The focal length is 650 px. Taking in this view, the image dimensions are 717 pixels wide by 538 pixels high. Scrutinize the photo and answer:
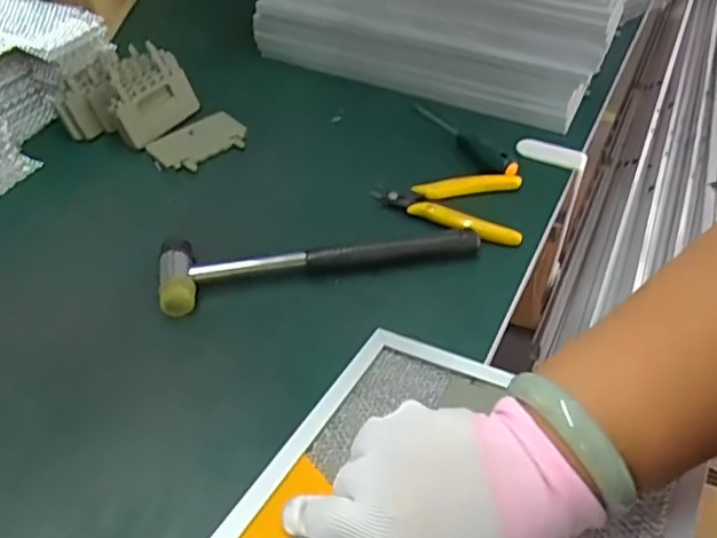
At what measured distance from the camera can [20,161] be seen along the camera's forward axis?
567 millimetres

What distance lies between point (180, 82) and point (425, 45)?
235 millimetres

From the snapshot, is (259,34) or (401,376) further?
(259,34)

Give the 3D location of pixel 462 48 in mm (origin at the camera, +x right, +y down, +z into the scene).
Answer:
(95, -202, 598)

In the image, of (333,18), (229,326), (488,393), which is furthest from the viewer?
(333,18)

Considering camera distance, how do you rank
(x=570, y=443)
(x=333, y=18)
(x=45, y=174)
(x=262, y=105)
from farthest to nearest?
1. (x=262, y=105)
2. (x=333, y=18)
3. (x=45, y=174)
4. (x=570, y=443)

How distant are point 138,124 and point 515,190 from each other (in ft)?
1.109

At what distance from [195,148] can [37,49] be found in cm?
15.6

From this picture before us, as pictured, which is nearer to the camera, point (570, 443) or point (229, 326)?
point (570, 443)

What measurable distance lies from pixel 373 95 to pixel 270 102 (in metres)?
0.134

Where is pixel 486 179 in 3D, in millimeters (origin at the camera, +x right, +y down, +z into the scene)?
(106, -75, 545)

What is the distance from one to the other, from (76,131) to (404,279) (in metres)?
0.341

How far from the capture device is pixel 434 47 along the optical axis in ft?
2.010

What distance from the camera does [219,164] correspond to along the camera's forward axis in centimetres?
58.8

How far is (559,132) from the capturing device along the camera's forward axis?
618 mm

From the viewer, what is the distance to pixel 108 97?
0.593 metres

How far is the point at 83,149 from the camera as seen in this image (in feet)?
1.952

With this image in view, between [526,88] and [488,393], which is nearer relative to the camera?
[488,393]

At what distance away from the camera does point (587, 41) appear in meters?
0.538

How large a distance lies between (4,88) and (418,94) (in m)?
0.385

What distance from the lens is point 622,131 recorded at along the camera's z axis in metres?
0.929

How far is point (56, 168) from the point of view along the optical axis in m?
0.575

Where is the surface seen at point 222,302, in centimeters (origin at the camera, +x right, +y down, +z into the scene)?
(-9.7, 2.4, 46.6)
